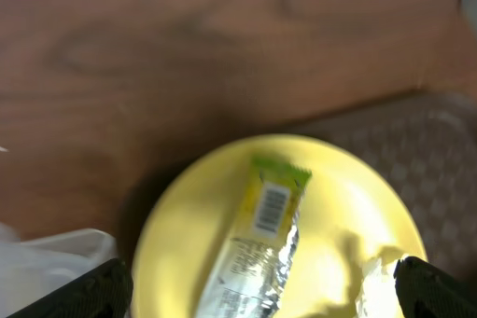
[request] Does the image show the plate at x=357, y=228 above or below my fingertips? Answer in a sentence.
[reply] The plate at x=357, y=228 appears above the fingertips in the image.
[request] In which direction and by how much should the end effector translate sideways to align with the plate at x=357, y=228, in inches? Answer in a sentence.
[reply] To line the gripper up with the plate at x=357, y=228, it needs to move 2.7 in to the right.
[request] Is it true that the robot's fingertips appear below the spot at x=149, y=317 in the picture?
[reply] No.
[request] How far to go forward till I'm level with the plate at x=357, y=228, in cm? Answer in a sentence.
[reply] In the gripper's forward direction, the gap from the tips to the plate at x=357, y=228 measures 10.2 cm.
